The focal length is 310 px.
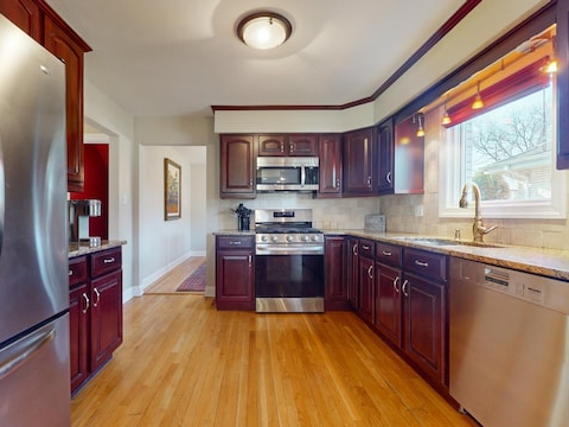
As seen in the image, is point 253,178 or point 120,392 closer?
point 120,392

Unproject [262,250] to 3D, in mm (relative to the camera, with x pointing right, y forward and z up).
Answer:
(-263, 3378, -411)

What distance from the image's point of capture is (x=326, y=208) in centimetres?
411

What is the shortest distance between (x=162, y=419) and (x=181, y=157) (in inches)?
225

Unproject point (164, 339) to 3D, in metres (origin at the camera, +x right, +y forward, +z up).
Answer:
(-1.07, 2.59, -1.11)

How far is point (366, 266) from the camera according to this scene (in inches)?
121

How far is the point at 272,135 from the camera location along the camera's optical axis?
3.75m

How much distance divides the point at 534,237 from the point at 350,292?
1725 mm

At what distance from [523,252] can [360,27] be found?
1.72 m

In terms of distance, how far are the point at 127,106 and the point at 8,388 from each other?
3443 millimetres

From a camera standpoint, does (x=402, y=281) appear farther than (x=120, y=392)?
Yes

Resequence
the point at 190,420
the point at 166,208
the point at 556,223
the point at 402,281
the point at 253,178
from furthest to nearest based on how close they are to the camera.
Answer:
1. the point at 166,208
2. the point at 253,178
3. the point at 402,281
4. the point at 556,223
5. the point at 190,420

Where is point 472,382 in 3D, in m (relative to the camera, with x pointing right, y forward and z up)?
(0.95, 1.71, -0.87)

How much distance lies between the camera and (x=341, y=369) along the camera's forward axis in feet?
7.36

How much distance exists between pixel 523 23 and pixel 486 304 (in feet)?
4.81

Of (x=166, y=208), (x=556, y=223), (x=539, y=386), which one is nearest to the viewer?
(x=539, y=386)

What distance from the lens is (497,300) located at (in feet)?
5.13

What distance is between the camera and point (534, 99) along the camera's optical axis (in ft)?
7.19

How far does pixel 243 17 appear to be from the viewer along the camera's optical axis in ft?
6.57

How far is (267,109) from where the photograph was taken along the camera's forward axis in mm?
3704

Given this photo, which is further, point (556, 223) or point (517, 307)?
point (556, 223)

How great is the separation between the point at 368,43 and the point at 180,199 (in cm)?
516

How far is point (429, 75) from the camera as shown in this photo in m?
2.50
